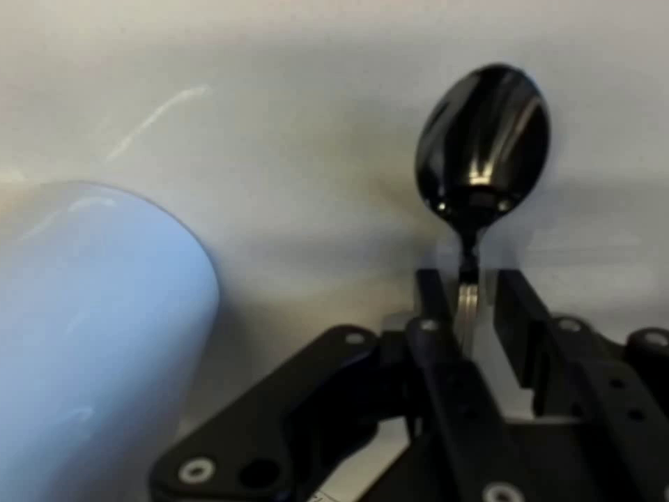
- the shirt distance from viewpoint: not in this picture
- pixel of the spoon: (483, 140)
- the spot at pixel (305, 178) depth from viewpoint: 6.0 inches
